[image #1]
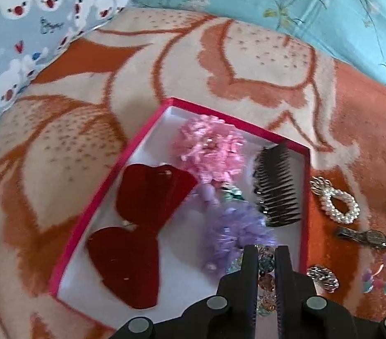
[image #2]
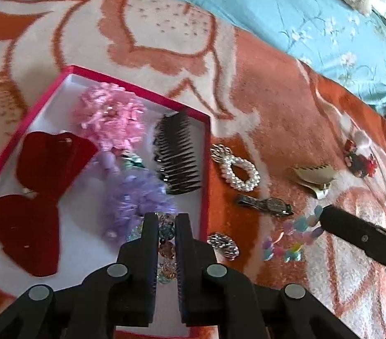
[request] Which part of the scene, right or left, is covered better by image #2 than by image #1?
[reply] right
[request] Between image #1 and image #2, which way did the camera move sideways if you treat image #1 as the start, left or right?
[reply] right
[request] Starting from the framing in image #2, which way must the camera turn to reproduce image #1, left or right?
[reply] left
